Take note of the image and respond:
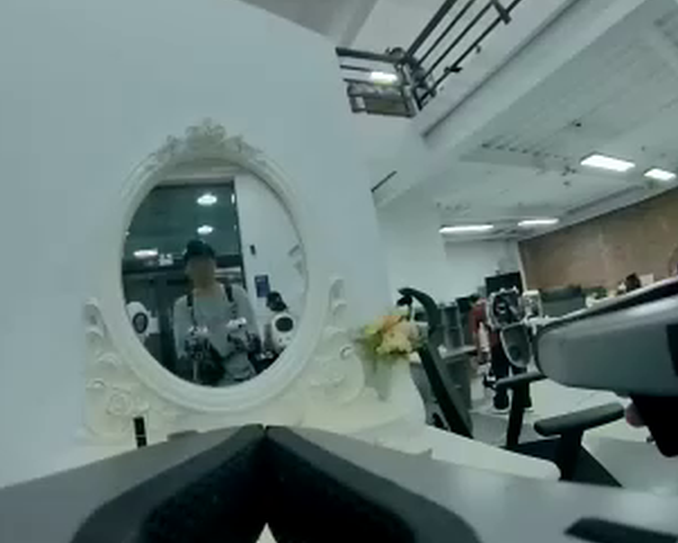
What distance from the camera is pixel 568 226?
542.0 centimetres

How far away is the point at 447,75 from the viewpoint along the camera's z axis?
3383 millimetres

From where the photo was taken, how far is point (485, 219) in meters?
5.100

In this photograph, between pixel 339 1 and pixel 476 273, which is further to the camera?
pixel 476 273

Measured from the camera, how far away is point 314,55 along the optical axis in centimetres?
103.6

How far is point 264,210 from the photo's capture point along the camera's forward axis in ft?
2.796

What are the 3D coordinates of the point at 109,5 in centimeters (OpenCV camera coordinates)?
(-68.7, -86.1, 74.5)

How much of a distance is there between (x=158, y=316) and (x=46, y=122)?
0.598 metres

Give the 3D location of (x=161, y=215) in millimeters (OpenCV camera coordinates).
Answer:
(-425, -137, 737)

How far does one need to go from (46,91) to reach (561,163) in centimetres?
526.2

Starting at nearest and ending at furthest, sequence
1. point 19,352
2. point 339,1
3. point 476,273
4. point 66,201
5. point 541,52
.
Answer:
point 19,352 < point 66,201 < point 541,52 < point 339,1 < point 476,273

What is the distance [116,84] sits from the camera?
2.347 feet

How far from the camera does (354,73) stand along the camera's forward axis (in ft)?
11.699

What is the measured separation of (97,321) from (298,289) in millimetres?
482

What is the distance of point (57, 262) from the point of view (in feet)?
1.948

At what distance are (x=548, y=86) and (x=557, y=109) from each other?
1.889 ft

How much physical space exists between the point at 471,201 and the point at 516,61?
2.627 metres

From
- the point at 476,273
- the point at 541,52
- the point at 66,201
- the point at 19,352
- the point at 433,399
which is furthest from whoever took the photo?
the point at 476,273

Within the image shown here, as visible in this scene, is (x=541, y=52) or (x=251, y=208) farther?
(x=541, y=52)

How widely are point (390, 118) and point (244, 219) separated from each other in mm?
3203

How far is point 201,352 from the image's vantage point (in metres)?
0.733

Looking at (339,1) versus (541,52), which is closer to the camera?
(541,52)

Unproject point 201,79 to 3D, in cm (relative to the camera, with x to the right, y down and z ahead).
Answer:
(-36.9, -54.7, 82.5)
